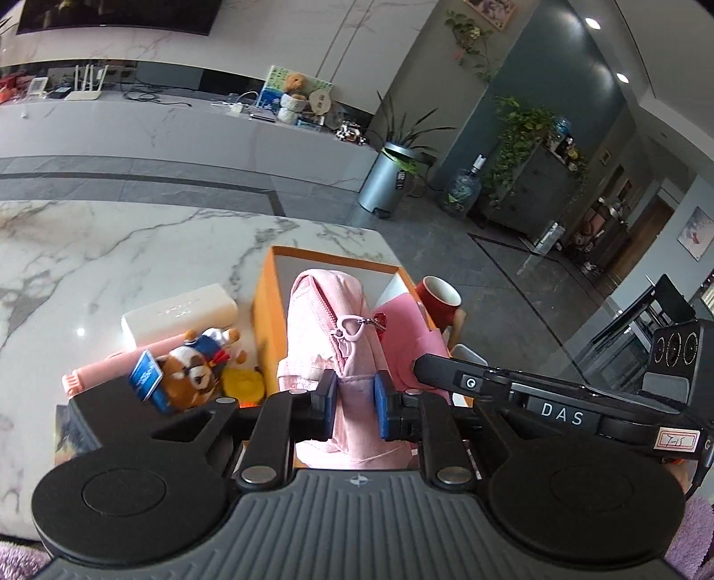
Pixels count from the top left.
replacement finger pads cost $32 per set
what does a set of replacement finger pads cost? A set costs $32.
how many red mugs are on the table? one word One
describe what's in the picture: A black gripper is at a pink fabric item by an orange-edged open box, with a small brown-faced figure and other items nearby on a table and a living space with plants behind.
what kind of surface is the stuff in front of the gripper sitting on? White marble-look tabletop with grey veins
I'd like the distance from the camera to the pink roll at <94, 375>. approx. 24.7 cm
Depth reading at the orange box at <266, 312>? approx. 36.8 cm
